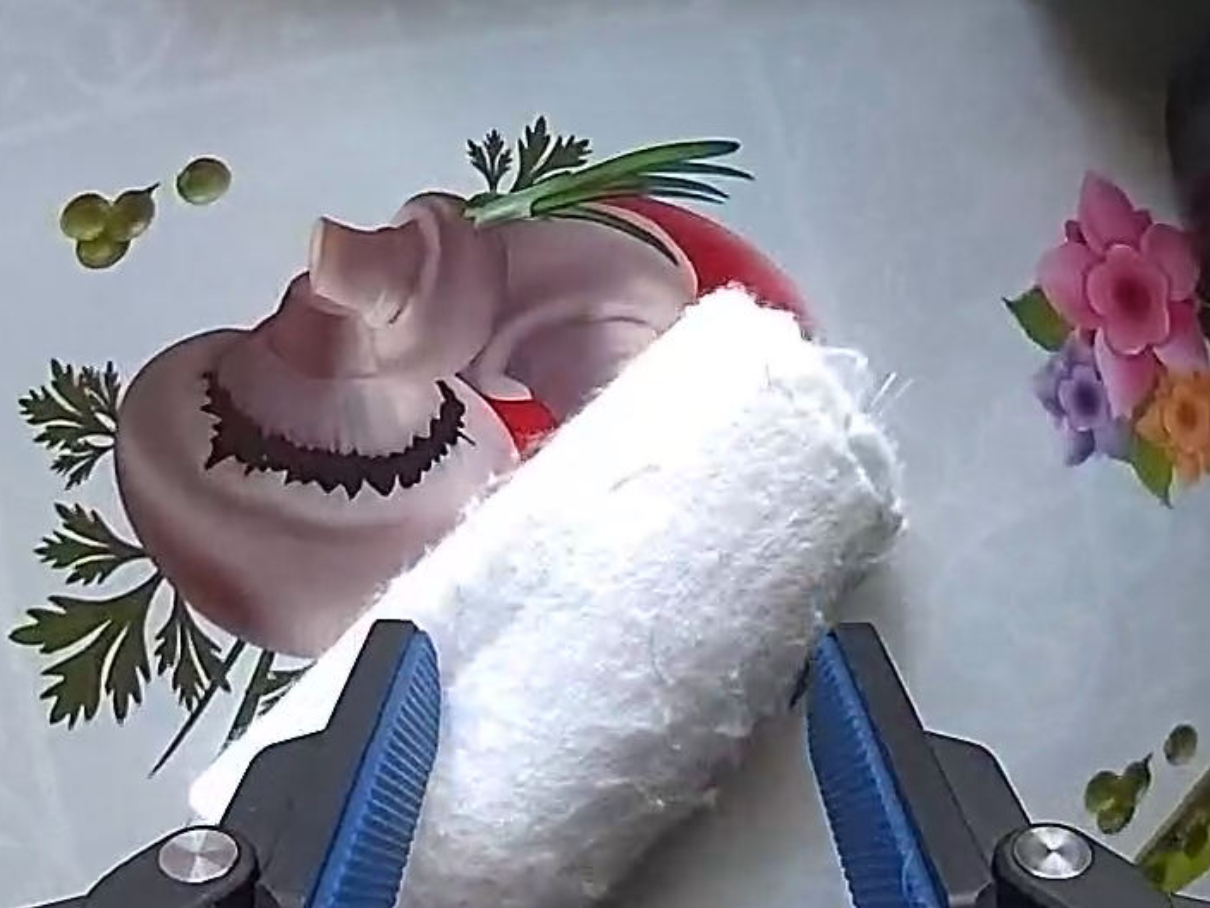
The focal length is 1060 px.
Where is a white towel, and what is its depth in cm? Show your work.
Position in the image: (635, 599)
Endpoints: (458, 528), (715, 786)
Apparent size = √((715 − 458)² + (786 − 528)²) = 364 px
Actual size ≈ 4.6 cm
Depth = focal length × actual size / apparent size = 1060 × 4.6 / 364 = 13.4 cm
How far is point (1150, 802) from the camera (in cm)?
15.5
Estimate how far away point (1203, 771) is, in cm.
15.9
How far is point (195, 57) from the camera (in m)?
0.147
